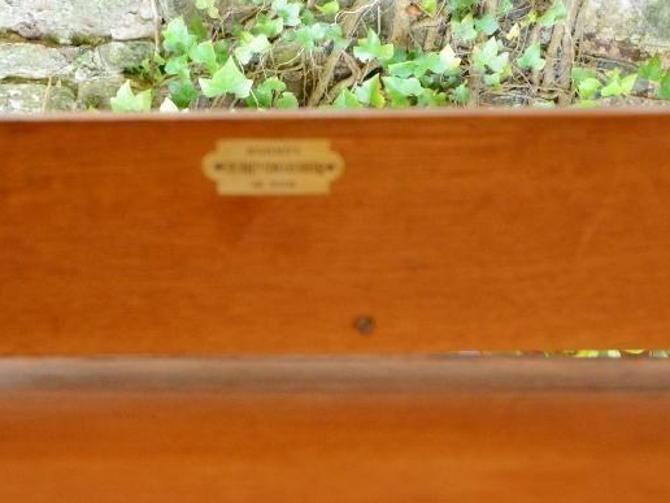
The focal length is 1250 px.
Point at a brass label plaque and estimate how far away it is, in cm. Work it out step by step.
Location: (273, 167)
Endpoints: (203, 168), (346, 167)
Span in the image = √((346 - 203)² + (168 - 167)²) = 143 px
Physical span ≈ 8.4 cm
Depth = focal length · physical span / span in the image = 1250 · 8.4 / 143 = 73.4 cm
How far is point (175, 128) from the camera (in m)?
0.72
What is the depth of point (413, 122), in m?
0.72
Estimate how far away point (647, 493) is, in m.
0.68
